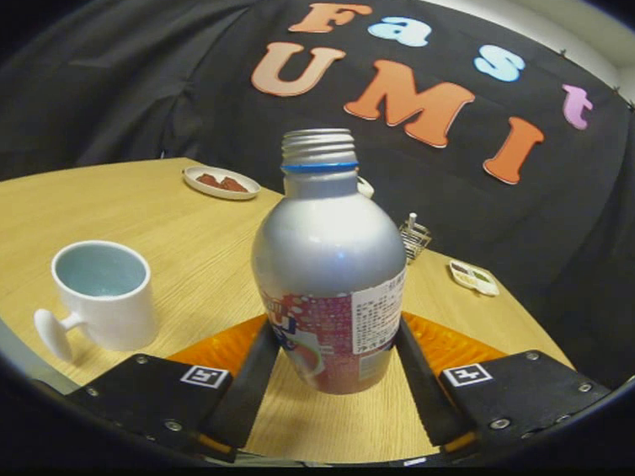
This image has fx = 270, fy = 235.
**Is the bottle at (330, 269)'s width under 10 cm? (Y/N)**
Y.

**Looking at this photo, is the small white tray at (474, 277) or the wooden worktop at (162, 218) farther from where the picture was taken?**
The small white tray.

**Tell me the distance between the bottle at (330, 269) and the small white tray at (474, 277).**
77.9 cm.

